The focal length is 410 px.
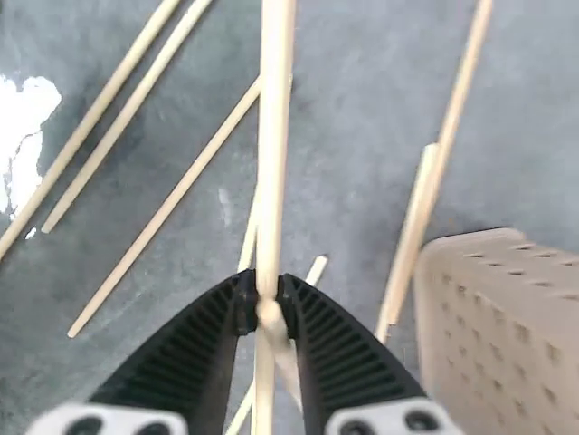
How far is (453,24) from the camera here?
231 mm

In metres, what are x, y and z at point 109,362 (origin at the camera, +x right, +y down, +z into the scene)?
(-0.109, 0.083, 0.236)

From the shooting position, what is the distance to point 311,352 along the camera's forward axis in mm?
97

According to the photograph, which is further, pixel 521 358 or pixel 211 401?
pixel 521 358

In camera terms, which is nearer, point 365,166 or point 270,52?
point 270,52

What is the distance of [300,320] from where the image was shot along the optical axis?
4.30 inches

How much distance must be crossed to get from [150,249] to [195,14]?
0.13m

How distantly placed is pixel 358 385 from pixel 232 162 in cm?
16.4

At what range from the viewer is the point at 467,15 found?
9.10 inches

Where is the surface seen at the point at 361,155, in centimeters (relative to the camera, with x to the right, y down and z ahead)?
(3.7, -3.6, 23.6)

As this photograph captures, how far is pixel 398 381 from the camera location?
86 mm

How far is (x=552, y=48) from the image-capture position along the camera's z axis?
0.24 m

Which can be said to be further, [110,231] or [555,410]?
[110,231]

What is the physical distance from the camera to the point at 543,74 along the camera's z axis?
0.24 metres

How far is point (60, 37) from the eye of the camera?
20.7cm

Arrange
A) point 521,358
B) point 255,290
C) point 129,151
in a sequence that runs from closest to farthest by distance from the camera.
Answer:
point 255,290 < point 521,358 < point 129,151

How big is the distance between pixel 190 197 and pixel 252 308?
4.89 inches

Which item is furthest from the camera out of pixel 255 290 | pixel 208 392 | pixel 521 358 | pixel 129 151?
pixel 129 151

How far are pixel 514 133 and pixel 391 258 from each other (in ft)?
0.34

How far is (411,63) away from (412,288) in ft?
0.43

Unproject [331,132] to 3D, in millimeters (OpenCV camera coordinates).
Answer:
(19, -49, 232)

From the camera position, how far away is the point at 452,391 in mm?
219

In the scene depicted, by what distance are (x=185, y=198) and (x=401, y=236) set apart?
12.9cm
